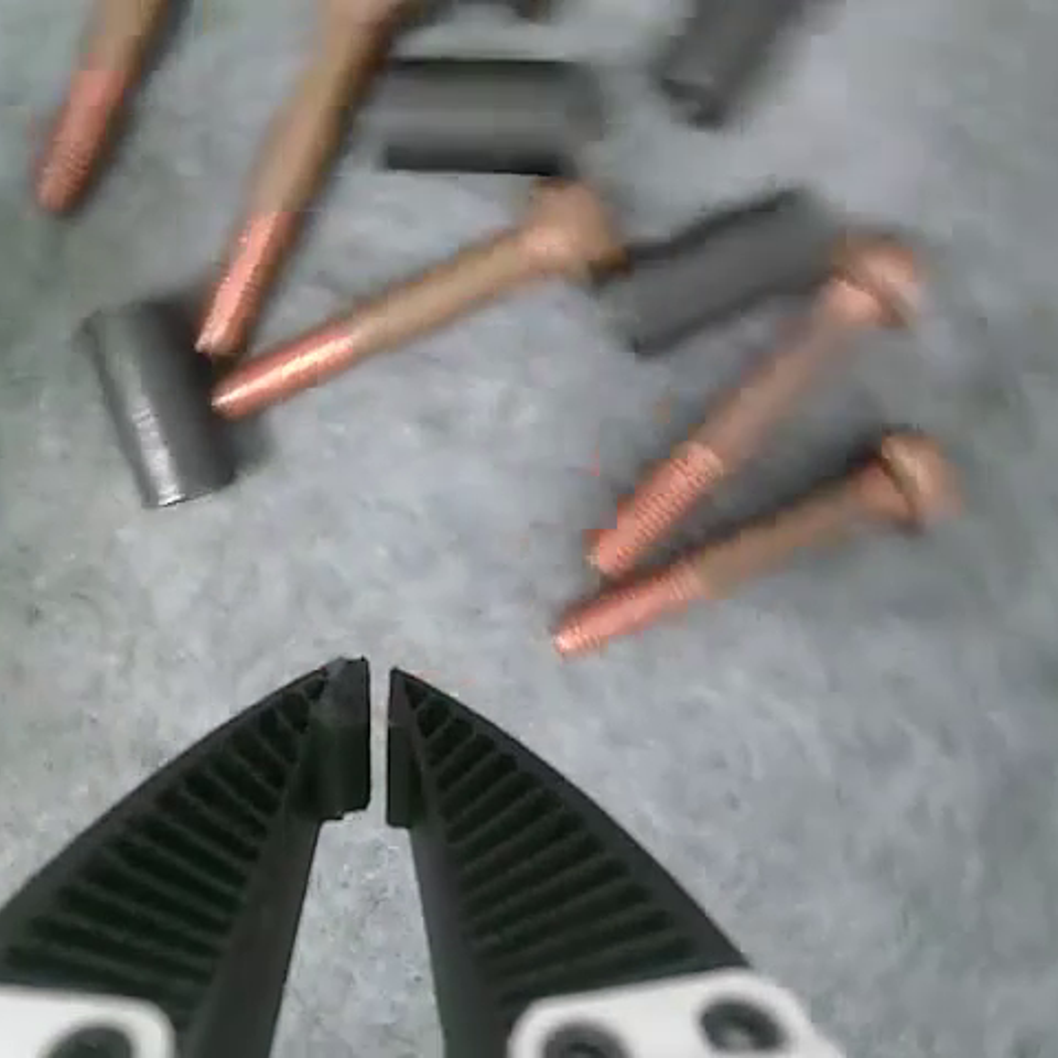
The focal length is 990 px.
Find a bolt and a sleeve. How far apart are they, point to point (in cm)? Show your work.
Bolt: pixel (404, 311), depth ≈ 17.3 cm
Sleeve: pixel (157, 404), depth ≈ 17.1 cm
Gap in the image plane ≈ 4.6 cm
Depth gap = 17.3 − 17.1 = 0.2 cm
Straight-line distance = √(gap in the image plane² + depth gap²) = √(4.6² + 0.2²) = 4.6 cm
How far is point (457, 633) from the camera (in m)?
0.194
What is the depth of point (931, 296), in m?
0.183
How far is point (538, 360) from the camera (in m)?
0.185
